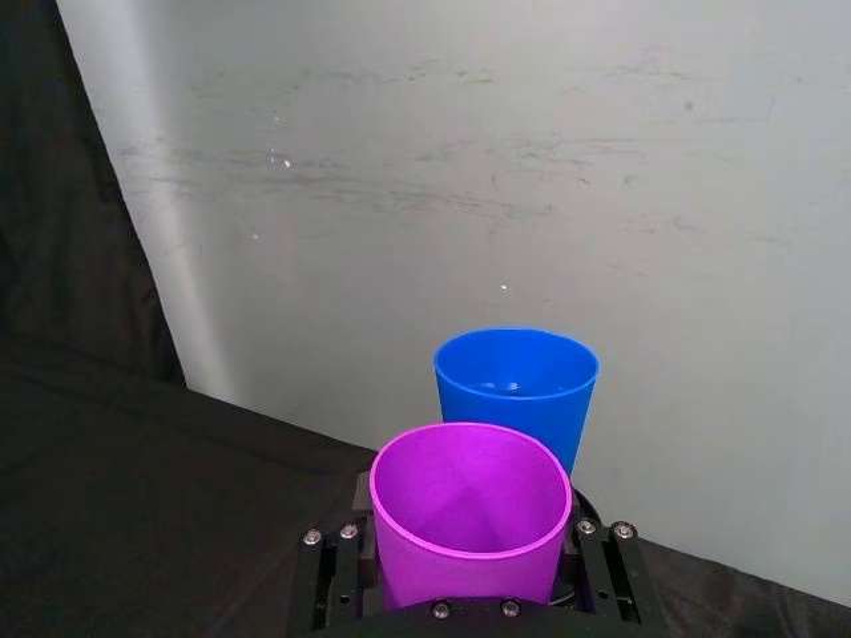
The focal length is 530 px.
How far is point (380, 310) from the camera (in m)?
0.76
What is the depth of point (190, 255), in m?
0.91
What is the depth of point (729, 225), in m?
0.51
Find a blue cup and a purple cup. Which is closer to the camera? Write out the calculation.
Blue cup: pixel (517, 379), depth ≈ 23.2 cm
Purple cup: pixel (466, 512), depth ≈ 15.8 cm
Comparison: 15.8 < 23.2
Answer: purple cup
